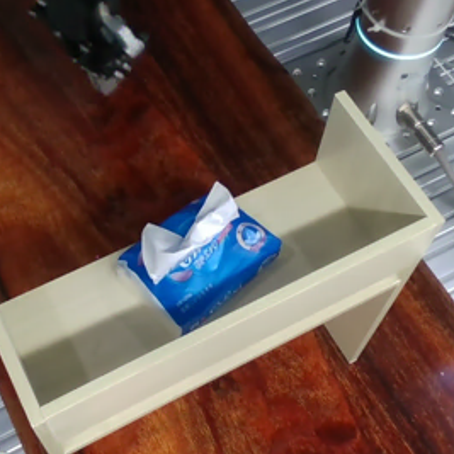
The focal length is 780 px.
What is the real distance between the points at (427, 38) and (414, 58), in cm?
3.8
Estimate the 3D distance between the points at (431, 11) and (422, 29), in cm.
3.3
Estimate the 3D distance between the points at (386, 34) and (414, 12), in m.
0.055
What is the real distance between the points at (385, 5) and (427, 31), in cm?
6.8
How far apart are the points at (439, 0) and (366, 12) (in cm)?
10.6
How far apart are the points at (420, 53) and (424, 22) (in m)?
0.062
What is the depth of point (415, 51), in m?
1.065
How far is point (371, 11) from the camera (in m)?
1.045
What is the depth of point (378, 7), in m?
1.028
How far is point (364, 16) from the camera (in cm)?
106.7
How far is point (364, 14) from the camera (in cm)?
106.5
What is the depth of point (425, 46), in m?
1.062
